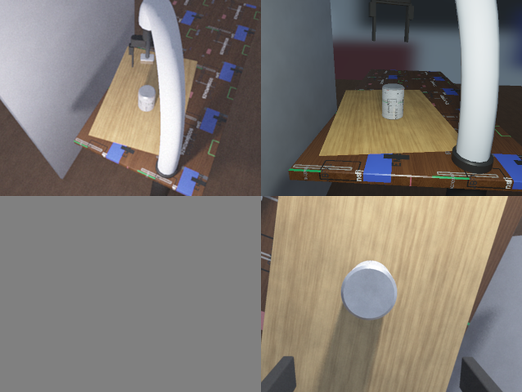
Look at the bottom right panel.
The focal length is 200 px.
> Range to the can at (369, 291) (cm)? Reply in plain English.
The distance between the lens and the can at (369, 291) is 26.0 centimeters.
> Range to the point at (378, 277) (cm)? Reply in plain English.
The distance between the lens and the point at (378, 277) is 25.7 centimeters.
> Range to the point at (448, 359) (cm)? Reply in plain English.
The distance between the lens and the point at (448, 359) is 41.4 centimeters.
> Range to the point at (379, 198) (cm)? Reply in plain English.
The distance between the lens and the point at (379, 198) is 33.8 centimeters.
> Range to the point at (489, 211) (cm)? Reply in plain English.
The distance between the lens and the point at (489, 211) is 36.0 centimeters.
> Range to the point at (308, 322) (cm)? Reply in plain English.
The distance between the lens and the point at (308, 322) is 37.4 centimeters.
